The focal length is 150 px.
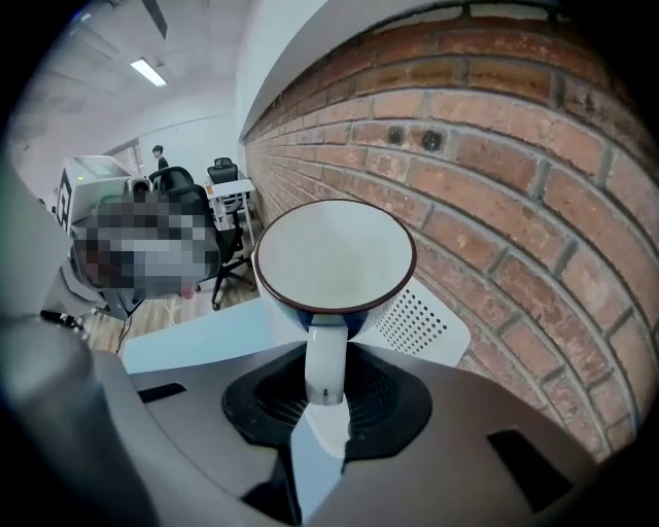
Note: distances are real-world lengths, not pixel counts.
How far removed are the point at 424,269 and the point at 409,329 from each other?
5.40 inches

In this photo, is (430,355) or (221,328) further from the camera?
(221,328)

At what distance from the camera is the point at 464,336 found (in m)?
0.190

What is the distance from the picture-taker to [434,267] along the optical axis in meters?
0.231

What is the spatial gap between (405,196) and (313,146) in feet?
1.282

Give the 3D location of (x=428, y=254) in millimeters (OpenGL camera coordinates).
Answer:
(165, 20, -234)

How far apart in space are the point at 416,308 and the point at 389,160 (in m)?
0.281

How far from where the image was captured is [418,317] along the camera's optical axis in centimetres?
26.8

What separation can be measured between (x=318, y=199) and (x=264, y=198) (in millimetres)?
1340

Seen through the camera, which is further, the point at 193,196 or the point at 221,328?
the point at 193,196

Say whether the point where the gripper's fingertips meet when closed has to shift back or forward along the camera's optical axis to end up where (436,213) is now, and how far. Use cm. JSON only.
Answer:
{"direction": "forward", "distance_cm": 9.8}

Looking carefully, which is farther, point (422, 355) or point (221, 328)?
point (221, 328)

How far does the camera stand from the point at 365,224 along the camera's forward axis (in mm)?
95

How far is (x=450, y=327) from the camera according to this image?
0.213 meters

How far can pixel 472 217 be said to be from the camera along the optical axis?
160mm

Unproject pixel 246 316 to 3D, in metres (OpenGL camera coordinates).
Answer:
(-0.250, -0.150, -0.422)

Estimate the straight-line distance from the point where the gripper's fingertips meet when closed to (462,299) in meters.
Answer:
0.230

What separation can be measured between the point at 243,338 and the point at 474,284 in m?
0.510

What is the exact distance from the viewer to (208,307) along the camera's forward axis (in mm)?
1238

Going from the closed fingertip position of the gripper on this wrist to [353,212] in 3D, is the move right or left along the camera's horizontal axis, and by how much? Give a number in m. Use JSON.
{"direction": "right", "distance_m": 0.023}

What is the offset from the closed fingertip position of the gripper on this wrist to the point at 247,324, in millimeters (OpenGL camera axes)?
(-230, -114, -296)

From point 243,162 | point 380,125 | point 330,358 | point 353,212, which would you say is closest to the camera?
point 330,358

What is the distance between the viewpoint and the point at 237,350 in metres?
0.338

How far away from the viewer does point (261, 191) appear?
1.659 metres

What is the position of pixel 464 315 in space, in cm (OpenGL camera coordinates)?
(21.4, -7.8, -19.6)

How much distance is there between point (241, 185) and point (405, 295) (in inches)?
87.60

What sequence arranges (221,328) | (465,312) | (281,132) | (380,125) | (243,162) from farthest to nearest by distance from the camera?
1. (243,162)
2. (281,132)
3. (221,328)
4. (380,125)
5. (465,312)
